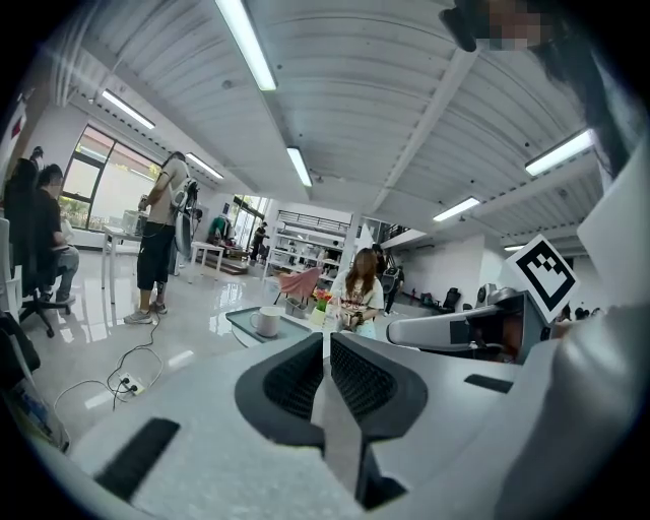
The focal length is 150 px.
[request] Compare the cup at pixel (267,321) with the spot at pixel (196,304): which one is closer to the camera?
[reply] the cup at pixel (267,321)
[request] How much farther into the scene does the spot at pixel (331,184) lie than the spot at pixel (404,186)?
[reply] 0.68 m
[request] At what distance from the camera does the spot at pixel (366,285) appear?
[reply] 1.39 m
